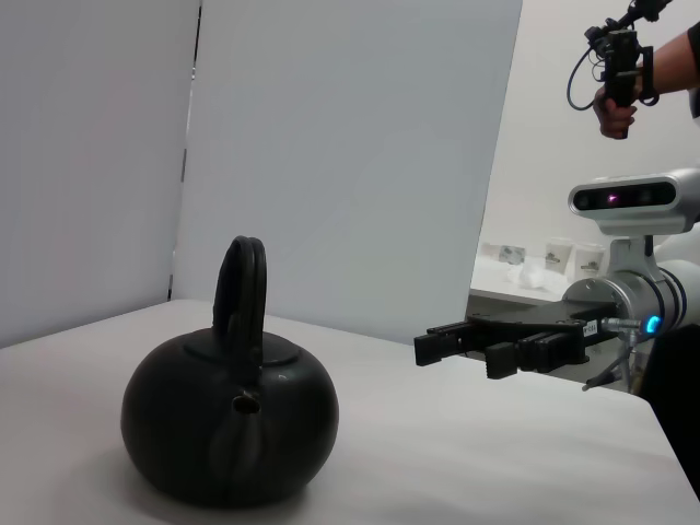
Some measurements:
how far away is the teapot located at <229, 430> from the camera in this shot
35.5 cm
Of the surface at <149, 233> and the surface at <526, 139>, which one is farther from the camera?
The surface at <526, 139>
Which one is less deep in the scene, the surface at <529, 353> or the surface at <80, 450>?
The surface at <529, 353>
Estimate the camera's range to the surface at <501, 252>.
218.3 cm
